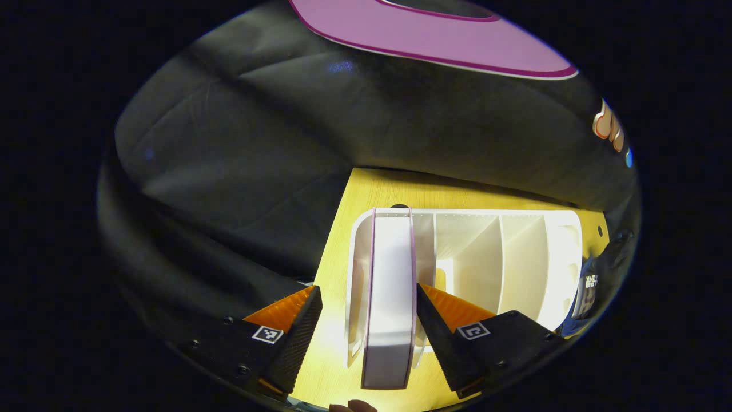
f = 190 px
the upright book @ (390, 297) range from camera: 11.5 centimeters.
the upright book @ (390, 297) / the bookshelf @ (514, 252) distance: 24.0 centimeters.
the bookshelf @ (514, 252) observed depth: 21.4 centimeters.
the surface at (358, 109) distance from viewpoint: 19.9 centimeters.
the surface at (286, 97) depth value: 17.6 centimeters.
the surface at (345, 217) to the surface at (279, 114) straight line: 28.3 centimeters.
